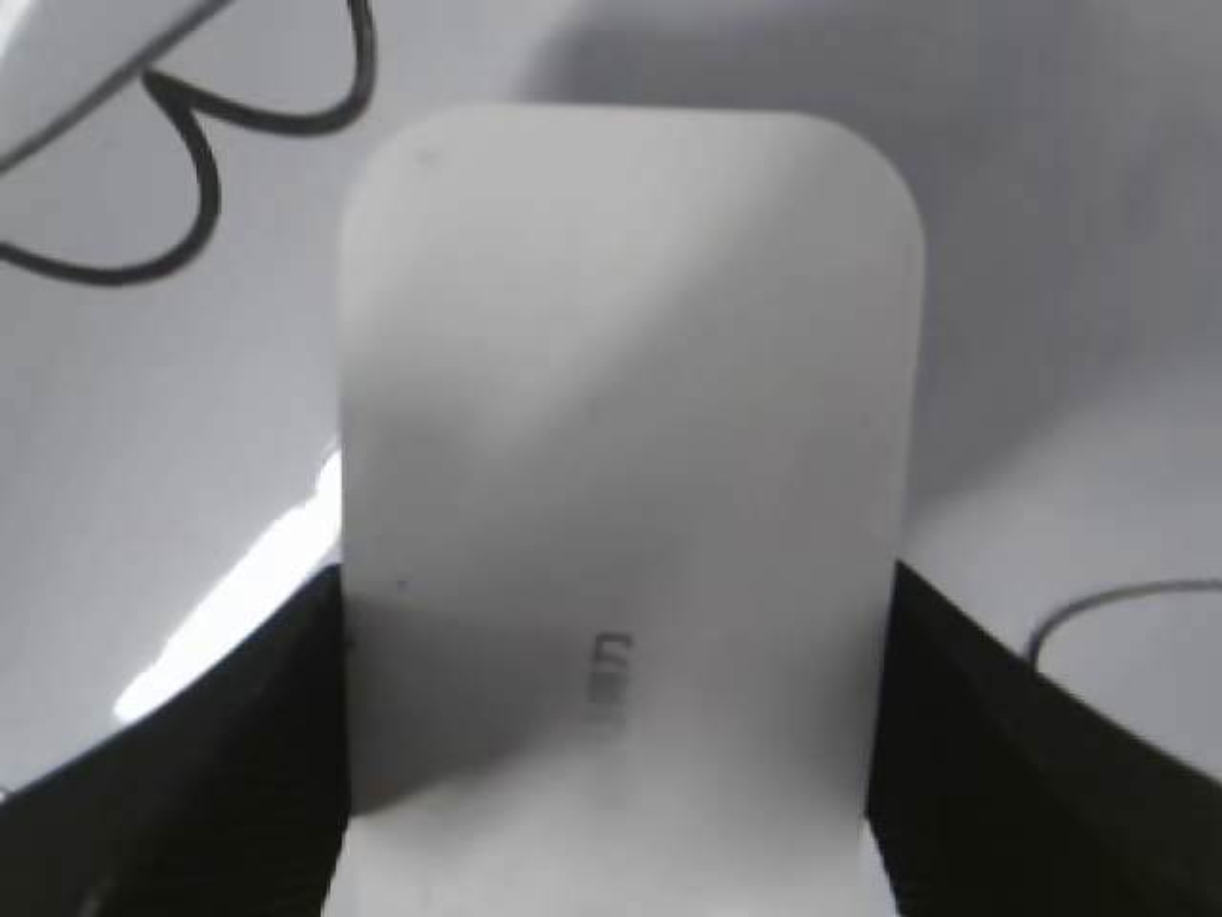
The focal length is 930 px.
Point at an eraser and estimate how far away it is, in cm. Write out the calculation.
Pixel: (631, 383)
Edges: (342, 511), (900, 511)
Apparent span = 900 − 342 = 558 px
True span ≈ 6.1 cm
Depth = focal length × true span / apparent span = 930 × 6.1 / 558 = 10.2 cm
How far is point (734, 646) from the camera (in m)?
0.10
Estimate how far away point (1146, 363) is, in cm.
15.3
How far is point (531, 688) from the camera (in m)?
0.10
